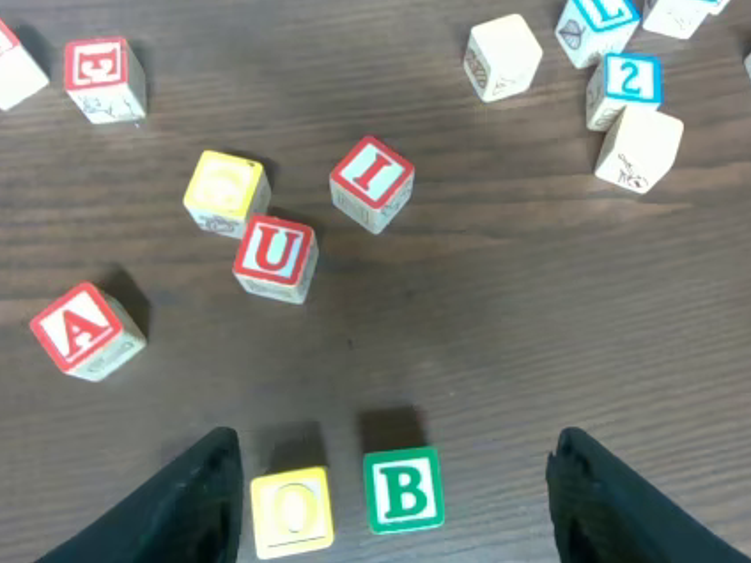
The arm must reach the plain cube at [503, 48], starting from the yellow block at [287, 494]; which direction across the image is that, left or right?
right
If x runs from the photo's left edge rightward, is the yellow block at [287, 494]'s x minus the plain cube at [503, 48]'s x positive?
no
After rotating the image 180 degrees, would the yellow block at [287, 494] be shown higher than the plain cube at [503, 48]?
yes
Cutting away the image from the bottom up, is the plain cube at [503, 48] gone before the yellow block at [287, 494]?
no
